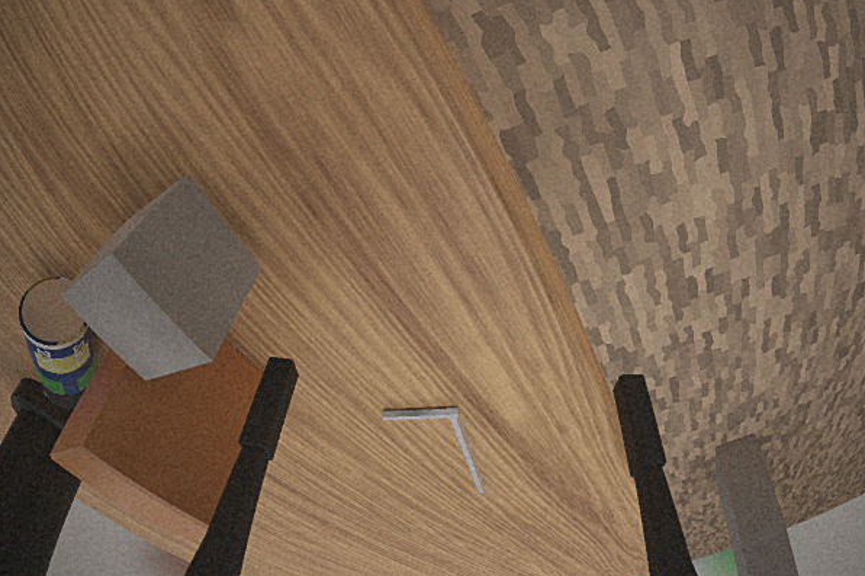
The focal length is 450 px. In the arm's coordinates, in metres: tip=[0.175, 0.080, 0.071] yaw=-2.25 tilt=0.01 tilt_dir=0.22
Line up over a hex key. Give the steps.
Hex key: at (457, 425)
Where the gripper would land: (460, 311)
Offset right in the picture ≈ 0.002 m
Offset up in the picture ≈ -0.059 m
Picture right, in the arm's axes = (cos(yaw), sin(yaw)) = (cos(-2.25), sin(-2.25)) = (-0.628, -0.778)
Picture up, in the arm's axes = (-sin(yaw), cos(yaw)) = (0.778, -0.628)
Move = offset right * picture right + offset up * picture up = 0.002 * (-0.628, -0.778) + (-0.059) * (0.778, -0.628) = (-0.047, 0.035) m
Goal = tip + move = (0.175, 0.080) + (-0.047, 0.035) = (0.128, 0.115) m
Length of the move = sqrt((-0.047)^2 + 0.035^2) = 0.059 m
Lined up before moving (within 0.02 m)? 0.059 >= 0.02, so no
